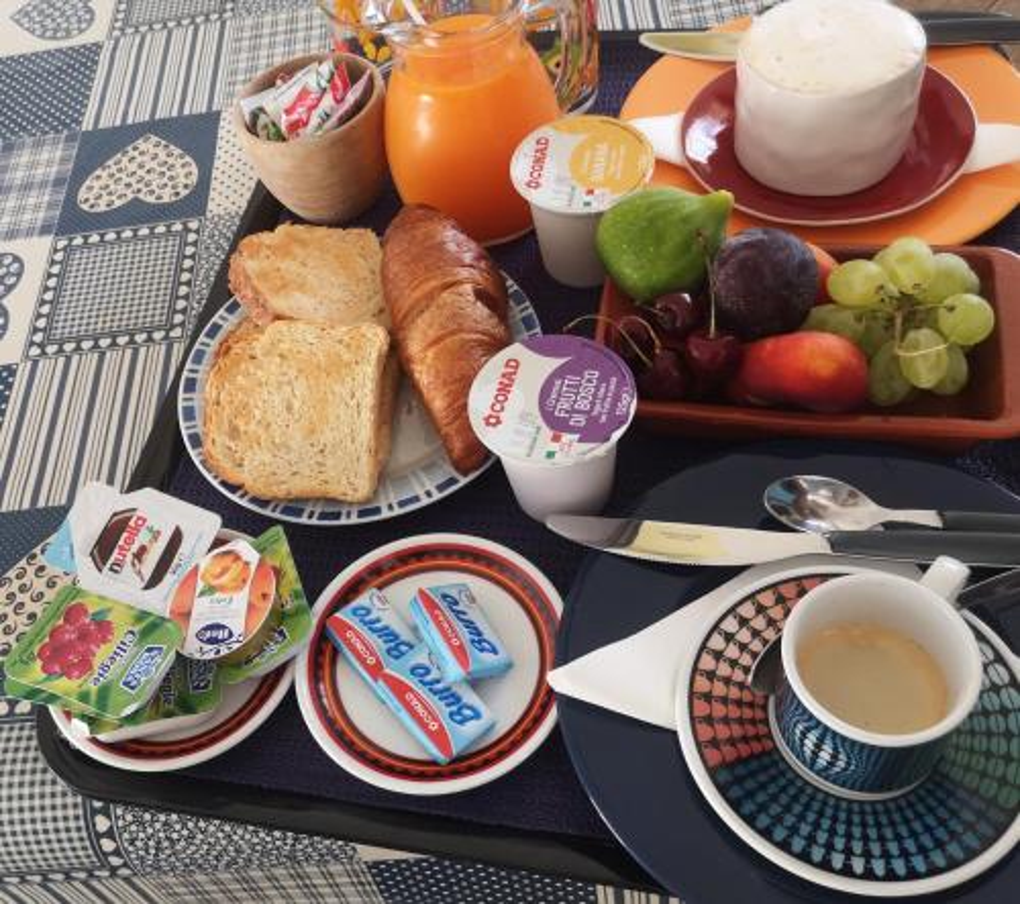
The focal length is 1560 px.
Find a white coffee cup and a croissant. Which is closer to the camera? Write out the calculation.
White coffee cup: pixel (855, 743), depth ≈ 54.0 cm
Croissant: pixel (443, 319), depth ≈ 71.7 cm
Depths: 54.0 < 71.7
Closer to the camera: white coffee cup
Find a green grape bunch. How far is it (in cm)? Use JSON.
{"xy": [908, 319], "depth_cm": 67.4}
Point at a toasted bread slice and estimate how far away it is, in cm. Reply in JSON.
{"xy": [300, 411], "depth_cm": 73.5}
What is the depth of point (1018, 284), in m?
0.680
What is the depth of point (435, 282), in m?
0.731
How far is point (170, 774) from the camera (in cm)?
63.8
